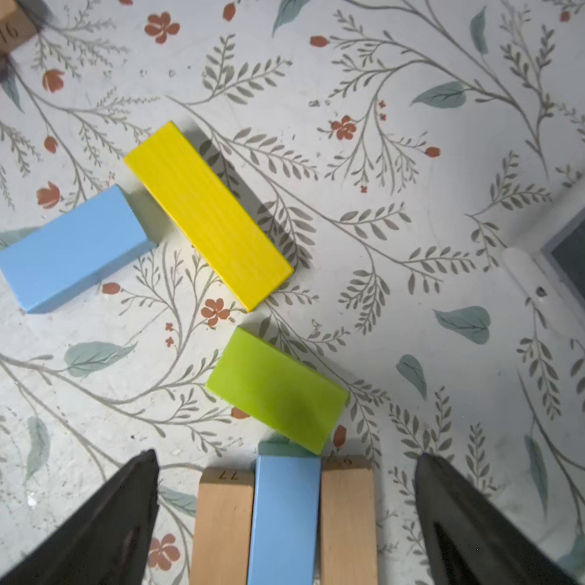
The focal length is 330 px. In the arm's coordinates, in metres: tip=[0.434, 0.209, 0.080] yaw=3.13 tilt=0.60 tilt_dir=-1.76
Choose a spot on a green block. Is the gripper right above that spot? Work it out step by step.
Green block: pixel (258, 379)
Where the gripper would land: (279, 421)
Gap right in the image ≈ -0.009 m
Gap up in the image ≈ 0.019 m
Image right, in the arm's axes = (cos(yaw), sin(yaw)) = (cos(3.13), sin(3.13)) = (-1.000, 0.012)
Image up, in the arm's axes = (-sin(yaw), cos(yaw)) = (-0.012, -1.000)
Move = gap right · image right + gap up · image up = -0.009 · (-1.000, 0.012) + 0.019 · (-0.012, -1.000) = (0.009, -0.019) m
Target = tip + move = (0.434, 0.209) + (0.009, -0.019) = (0.443, 0.190) m
Distance to move = √(0.009² + (-0.019)²) = 0.021 m
Lined up (within 0.02 m)? 0.021 ≥ 0.02, so no
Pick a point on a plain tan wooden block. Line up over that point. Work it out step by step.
Plain tan wooden block: pixel (225, 486)
Where the gripper would land: (279, 421)
Gap right in the image ≈ -0.023 m
Gap up in the image ≈ -0.025 m
Image right, in the arm's axes = (cos(yaw), sin(yaw)) = (cos(3.13), sin(3.13)) = (-1.000, 0.012)
Image up, in the arm's axes = (-sin(yaw), cos(yaw)) = (-0.012, -1.000)
Move = gap right · image right + gap up · image up = -0.023 · (-1.000, 0.012) + (-0.025) · (-0.012, -1.000) = (0.023, 0.025) m
Target = tip + move = (0.434, 0.209) + (0.023, 0.025) = (0.457, 0.234) m
Distance to move = √(0.023² + 0.025²) = 0.034 m
Lined up to begin with (within 0.02 m)? 0.034 ≥ 0.02, so no
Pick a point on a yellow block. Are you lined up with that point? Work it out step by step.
Yellow block: pixel (167, 165)
Where the gripper would land: (279, 421)
Gap right in the image ≈ -0.054 m
Gap up in the image ≈ 0.110 m
Image right, in the arm's axes = (cos(yaw), sin(yaw)) = (cos(3.13), sin(3.13)) = (-1.000, 0.012)
Image up, in the arm's axes = (-sin(yaw), cos(yaw)) = (-0.012, -1.000)
Move = gap right · image right + gap up · image up = -0.054 · (-1.000, 0.012) + 0.110 · (-0.012, -1.000) = (0.053, -0.111) m
Target = tip + move = (0.434, 0.209) + (0.053, -0.111) = (0.487, 0.098) m
Distance to move = √(0.053² + (-0.111)²) = 0.123 m
Lined up (within 0.02 m)? 0.123 ≥ 0.02, so no
